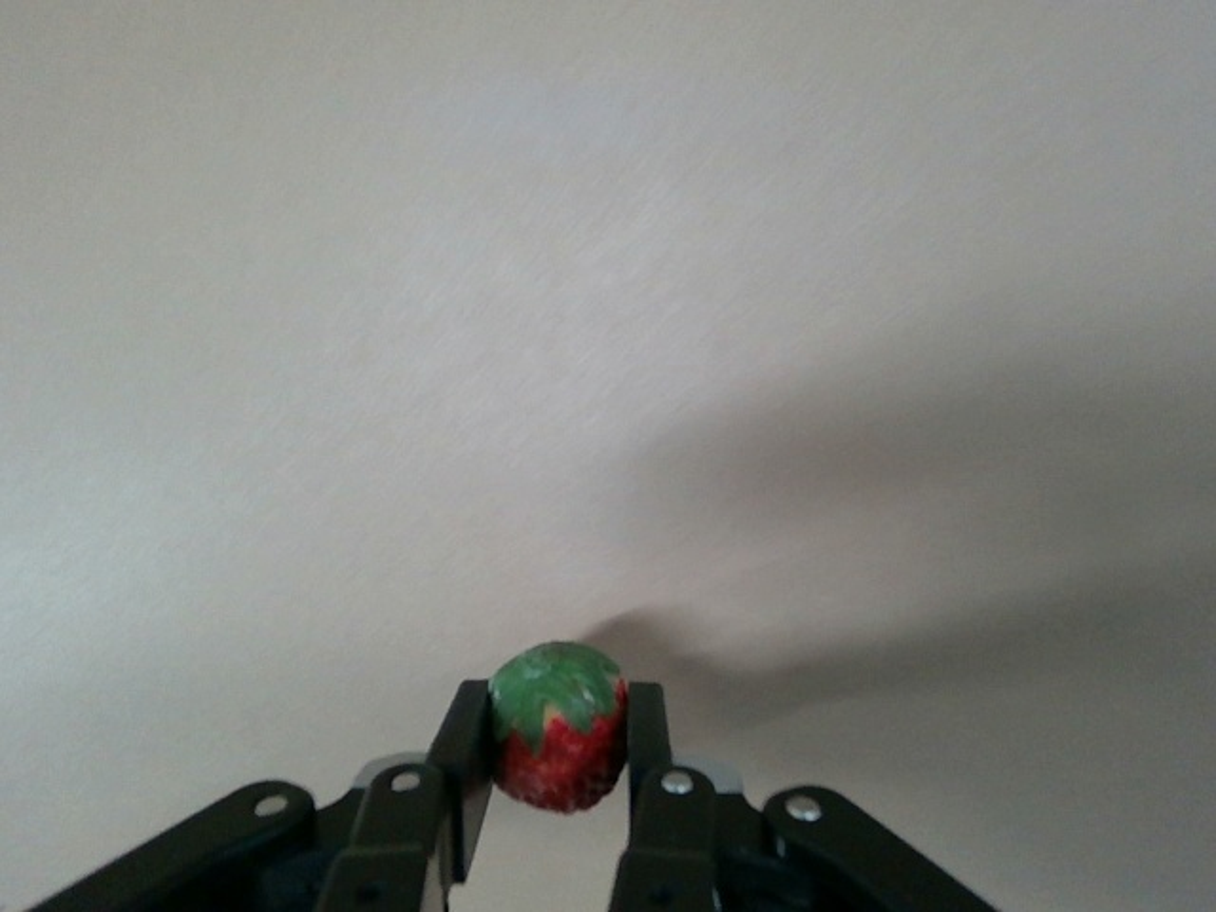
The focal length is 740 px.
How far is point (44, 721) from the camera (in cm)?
22.0
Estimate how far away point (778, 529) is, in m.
0.165
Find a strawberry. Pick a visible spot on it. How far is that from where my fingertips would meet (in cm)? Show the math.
Where the fingertips would meet: pixel (564, 726), depth ≈ 16.4 cm
Strawberry: pixel (559, 728), depth ≈ 13.8 cm
Forward = object depth - fingertip depth = 13.8 - 16.4 = -2.6 cm
Right of the fingertips ≈ 0.1 cm
Down from the fingertips ≈ -0.9 cm
Total distance = sqrt(forward^2 + right^2 + down^2) = sqrt((-2.6)^2 + 0.1^2 + (-0.9)^2) = 2.8 cm
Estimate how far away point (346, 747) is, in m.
0.198
